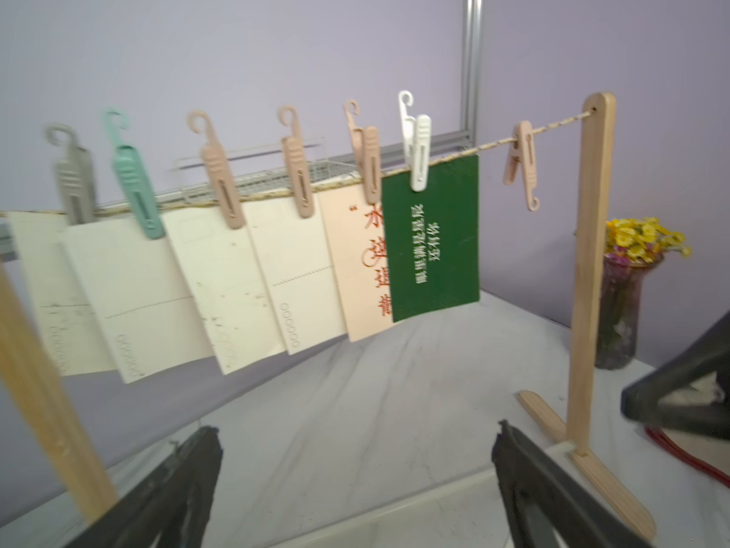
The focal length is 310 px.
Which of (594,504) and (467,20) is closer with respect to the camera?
(594,504)

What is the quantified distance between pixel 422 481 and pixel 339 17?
0.737 metres

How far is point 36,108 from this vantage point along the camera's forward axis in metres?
0.376

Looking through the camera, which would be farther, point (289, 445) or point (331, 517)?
point (289, 445)

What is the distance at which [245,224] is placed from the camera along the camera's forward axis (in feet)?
0.761

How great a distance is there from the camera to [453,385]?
0.609m

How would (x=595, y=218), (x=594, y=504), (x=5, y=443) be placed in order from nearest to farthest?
(x=594, y=504) < (x=595, y=218) < (x=5, y=443)

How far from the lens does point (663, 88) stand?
515 millimetres

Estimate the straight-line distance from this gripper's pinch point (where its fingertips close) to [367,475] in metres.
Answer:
0.451

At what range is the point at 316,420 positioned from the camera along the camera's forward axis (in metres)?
0.568

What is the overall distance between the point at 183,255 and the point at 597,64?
753mm

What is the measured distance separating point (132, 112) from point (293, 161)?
1.225 ft

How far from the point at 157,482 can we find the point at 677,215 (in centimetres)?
78.6

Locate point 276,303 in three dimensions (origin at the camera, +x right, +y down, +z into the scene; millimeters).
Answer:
(-76, 23, 262)

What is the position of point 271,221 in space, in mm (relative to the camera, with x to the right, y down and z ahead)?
(-73, -38, 238)

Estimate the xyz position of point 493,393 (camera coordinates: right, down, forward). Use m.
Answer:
(0.241, 0.210, 0.583)

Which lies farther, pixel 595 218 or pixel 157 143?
pixel 157 143

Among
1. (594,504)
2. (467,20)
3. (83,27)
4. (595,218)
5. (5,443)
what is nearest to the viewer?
(594,504)

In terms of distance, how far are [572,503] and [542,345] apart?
704mm

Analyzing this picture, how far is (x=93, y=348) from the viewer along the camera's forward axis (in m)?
0.232

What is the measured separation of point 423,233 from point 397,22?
551 millimetres

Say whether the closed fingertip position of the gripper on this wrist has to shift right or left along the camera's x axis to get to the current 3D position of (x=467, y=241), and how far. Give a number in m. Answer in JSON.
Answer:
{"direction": "right", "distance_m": 0.101}

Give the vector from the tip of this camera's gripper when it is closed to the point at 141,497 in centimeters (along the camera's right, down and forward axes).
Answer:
(-4.7, -0.5, -3.1)

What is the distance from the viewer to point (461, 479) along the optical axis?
0.457 meters

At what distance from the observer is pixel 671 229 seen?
564 mm

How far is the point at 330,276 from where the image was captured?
271 mm

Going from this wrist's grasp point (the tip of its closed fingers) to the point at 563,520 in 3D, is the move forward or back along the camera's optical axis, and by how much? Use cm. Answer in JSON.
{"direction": "back", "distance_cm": 2.6}
